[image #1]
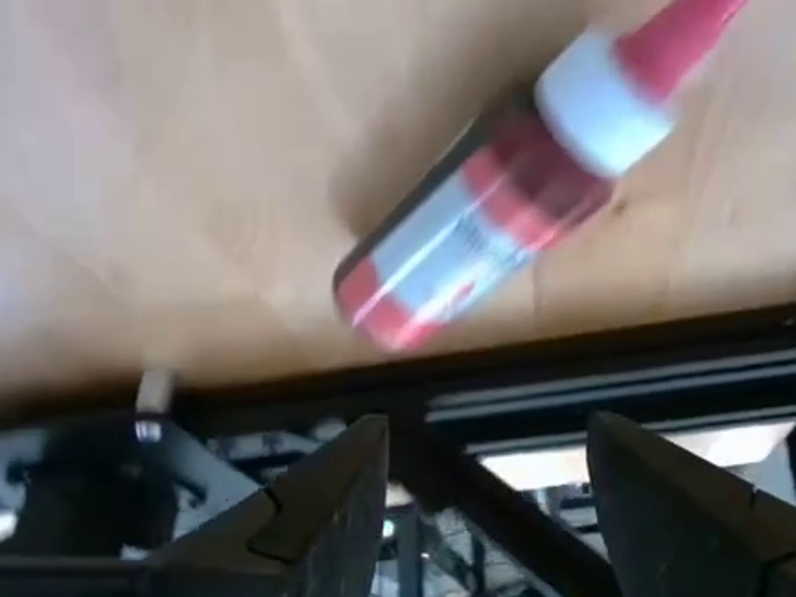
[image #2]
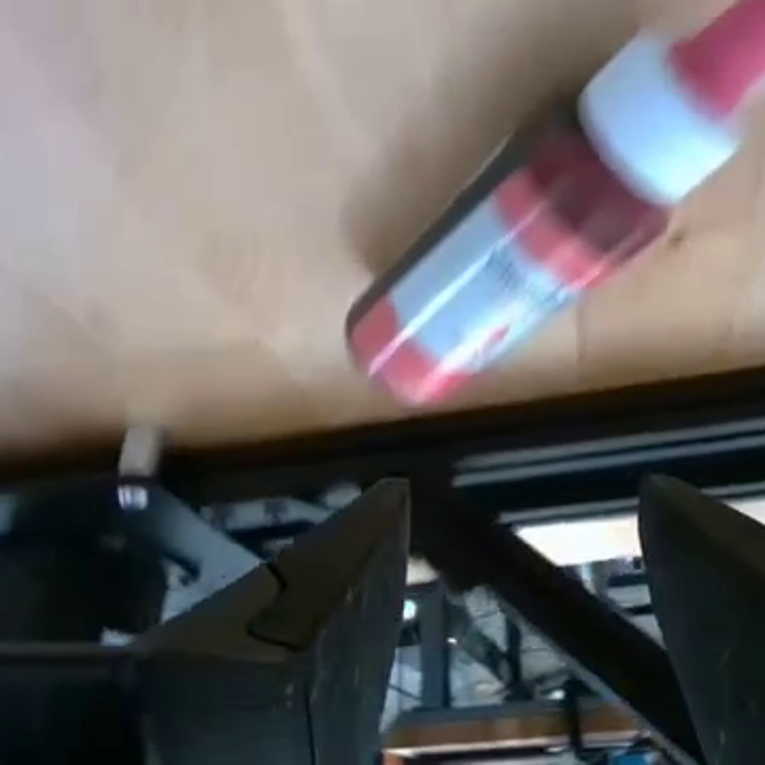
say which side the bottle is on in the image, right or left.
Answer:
right
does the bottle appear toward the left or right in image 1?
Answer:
right
